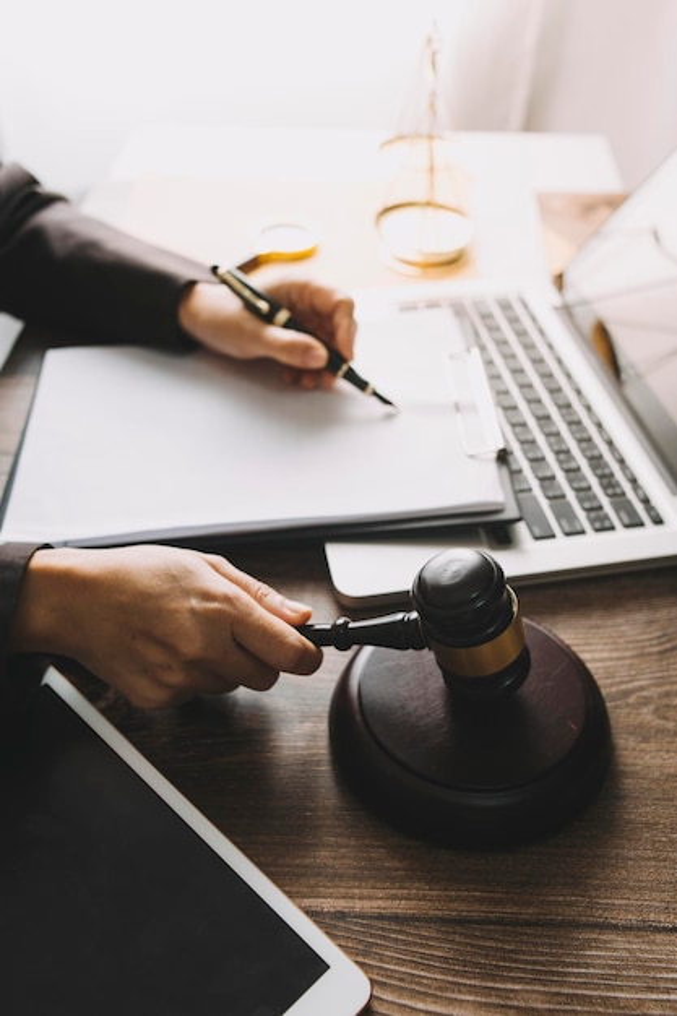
Need the farther of the laptop keyboard and the gavel head from the camera.
a) the laptop keyboard
b) the gavel head
a
depth of the black pen seen at (288, 320)
a) 0.359 m
b) 0.689 m
b
Could you estimate how much farther the spot at (370, 301) is from the camera than the spot at (500, 445)?
a) 0.071 m
b) 0.143 m
b
depth of the wooden sound block
a) 0.499 m
b) 0.227 m
a
Along the viewing direction, how far away is the spot at (409, 693)?
a) 0.283 m
b) 0.946 m
c) 0.518 m
d) 1.730 m
c
Depth estimate for the spot at (455, 607), please.
a) 1.522 m
b) 2.724 m
c) 0.475 m
d) 0.850 m
c
